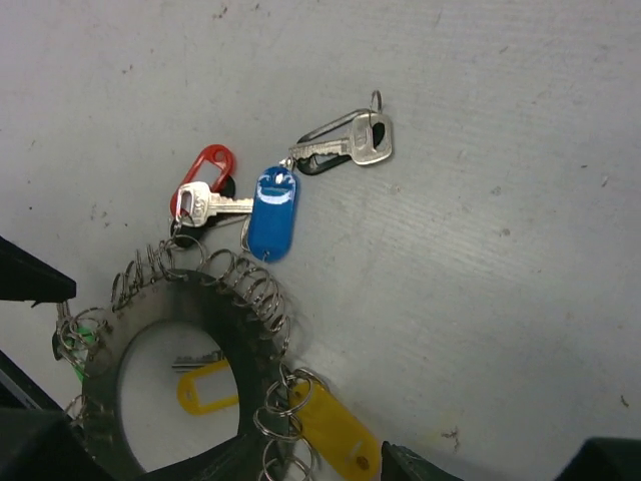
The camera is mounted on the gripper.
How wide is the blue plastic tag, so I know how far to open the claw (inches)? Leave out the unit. 0.8
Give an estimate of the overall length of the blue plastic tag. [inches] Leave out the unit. 1.8
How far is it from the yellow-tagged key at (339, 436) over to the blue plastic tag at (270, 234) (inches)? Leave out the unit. 3.7
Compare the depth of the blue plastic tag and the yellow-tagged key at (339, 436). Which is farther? blue plastic tag
